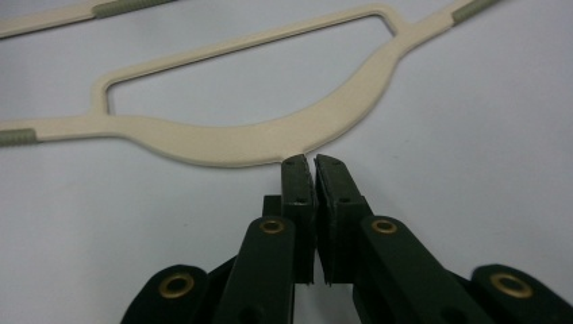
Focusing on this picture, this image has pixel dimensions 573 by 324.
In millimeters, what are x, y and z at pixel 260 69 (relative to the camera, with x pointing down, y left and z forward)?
(-44, 12, 139)

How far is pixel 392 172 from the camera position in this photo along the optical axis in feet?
0.374

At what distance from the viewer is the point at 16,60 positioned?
147mm

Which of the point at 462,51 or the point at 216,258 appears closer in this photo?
the point at 216,258

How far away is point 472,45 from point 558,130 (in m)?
0.053

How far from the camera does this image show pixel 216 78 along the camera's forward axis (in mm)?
137

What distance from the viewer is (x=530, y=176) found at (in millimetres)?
111

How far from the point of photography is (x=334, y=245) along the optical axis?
71 millimetres

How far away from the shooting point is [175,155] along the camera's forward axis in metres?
0.103

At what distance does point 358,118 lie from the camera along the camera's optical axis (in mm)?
123

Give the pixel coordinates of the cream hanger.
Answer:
(257, 138)

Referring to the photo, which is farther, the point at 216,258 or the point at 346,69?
the point at 346,69

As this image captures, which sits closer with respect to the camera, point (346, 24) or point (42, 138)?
point (42, 138)

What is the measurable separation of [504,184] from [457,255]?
0.117 ft

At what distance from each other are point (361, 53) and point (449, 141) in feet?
0.190

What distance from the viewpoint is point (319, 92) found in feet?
0.434

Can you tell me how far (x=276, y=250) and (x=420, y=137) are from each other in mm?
89

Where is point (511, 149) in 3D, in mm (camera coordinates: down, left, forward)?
(-5, -90, 117)
